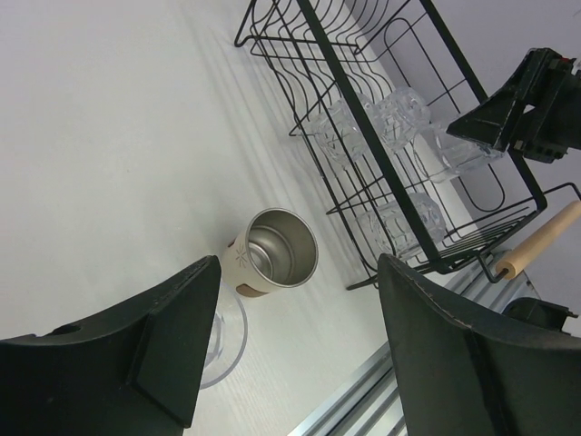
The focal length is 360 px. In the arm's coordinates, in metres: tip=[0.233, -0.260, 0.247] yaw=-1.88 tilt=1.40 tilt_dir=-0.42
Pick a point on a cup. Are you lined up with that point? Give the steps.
Cup: at (273, 256)
Where the gripper would land if it went straight down: (167, 342)
Offset right in the image ≈ 0.093 m
Offset up in the image ≈ 0.095 m
Image right, in the arm's axes = (cos(yaw), sin(yaw)) = (cos(-1.88), sin(-1.88)) = (-0.304, -0.953)
Image up, in the arm's axes = (-sin(yaw), cos(yaw)) = (0.953, -0.304)
Move = offset right × image right + offset up × image up = 0.093 × (-0.304, -0.953) + 0.095 × (0.953, -0.304) = (0.062, -0.118) m
New position = tip + move = (0.233, -0.260) + (0.062, -0.118) = (0.295, -0.378) m
Length of the move = √(0.062² + (-0.118)²) = 0.133 m
Lined up (within 0.02 m)? 0.133 ≥ 0.02, so no
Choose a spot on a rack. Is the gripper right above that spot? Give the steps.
Rack: at (329, 50)
Where the gripper would land if it went straight down: (167, 342)
Offset right in the image ≈ 0.082 m
Offset up in the image ≈ 0.278 m
Image right, in the arm's axes = (cos(yaw), sin(yaw)) = (cos(-1.88), sin(-1.88)) = (-0.304, -0.953)
Image up, in the arm's axes = (-sin(yaw), cos(yaw)) = (0.953, -0.304)
Move = offset right × image right + offset up × image up = 0.082 × (-0.304, -0.953) + 0.278 × (0.953, -0.304) = (0.240, -0.163) m
New position = tip + move = (0.233, -0.260) + (0.240, -0.163) = (0.473, -0.423) m
Length of the move = √(0.240² + (-0.163)²) = 0.290 m
Lined up (within 0.02 m)? 0.290 ≥ 0.02, so no
